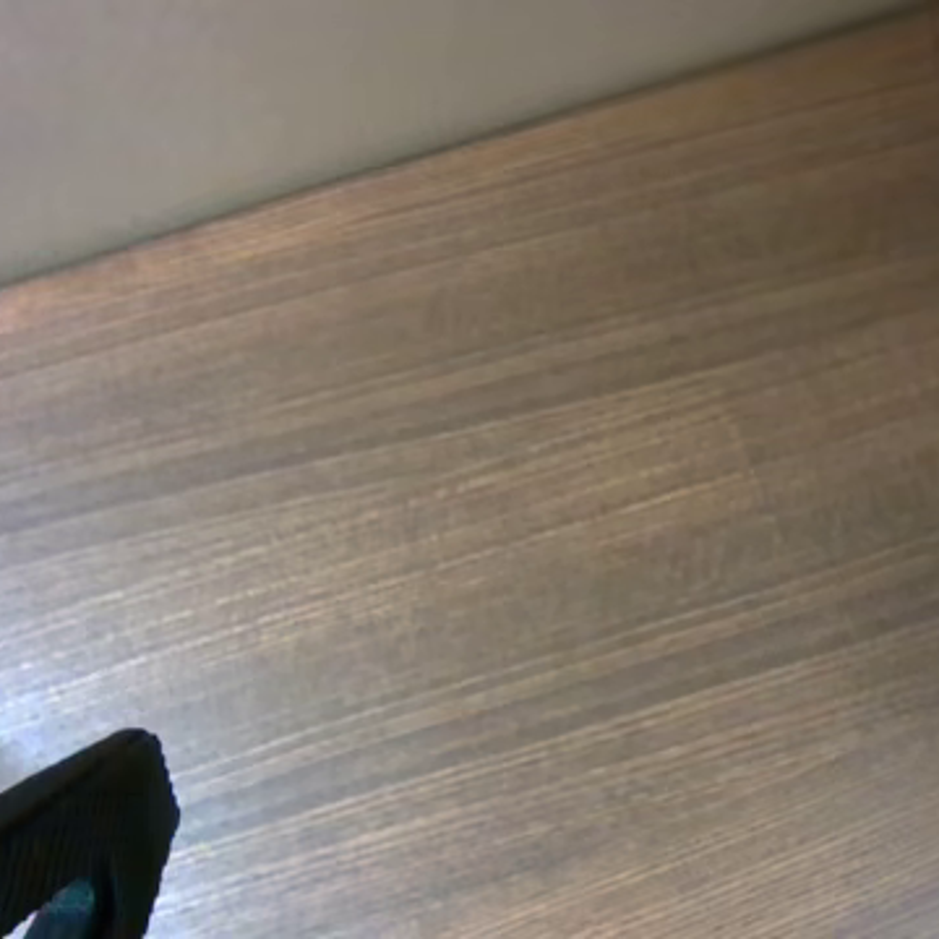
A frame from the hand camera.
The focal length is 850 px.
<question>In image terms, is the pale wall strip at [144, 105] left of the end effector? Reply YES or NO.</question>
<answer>YES</answer>
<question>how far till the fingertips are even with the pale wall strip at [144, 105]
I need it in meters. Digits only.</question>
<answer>0.258</answer>
